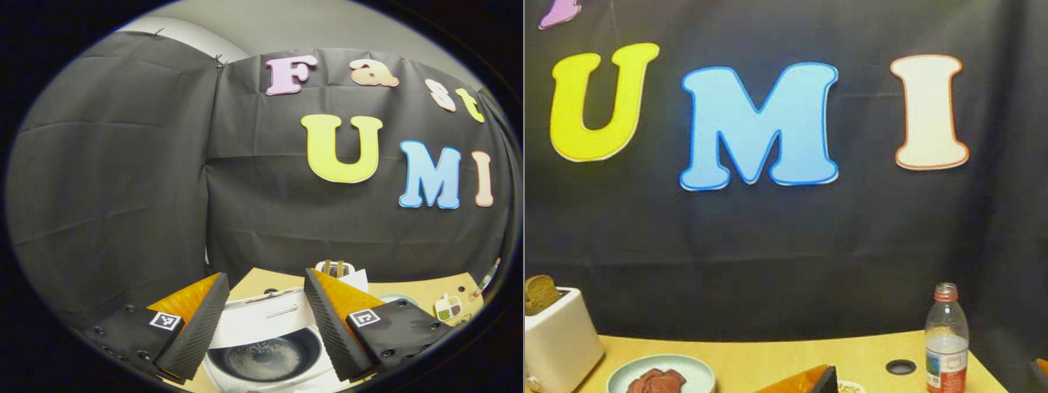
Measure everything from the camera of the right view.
Operator: Along the viewing direction, how far away is point (610, 264)? [cm]
Robot: I'd say 82.4 centimeters.
Operator: How far is point (718, 204) from me, looking through this camera? [cm]
Robot: The depth is 79.9 centimeters.
Operator: Tell me if point (878, 193) is beyond 200 centimeters from the camera. (yes/no)
Robot: No
Operator: distance camera point (972, 251)
[cm]
Robot: Depth: 75.0 centimeters.
Operator: Compute the depth of point (689, 212) in camera coordinates. [cm]
Robot: Somewhere near 80.5 centimeters.
Operator: From the camera's point of view, is point (1020, 142) more than 55 centimeters away? (yes/no)
Robot: Yes
Operator: If I'm looking through this camera, how far away is point (883, 293)? [cm]
Robot: Maybe 76.8 centimeters.
Operator: How far is point (972, 251) to point (883, 293)? [cm]
Robot: Somewhere around 23.0 centimeters.
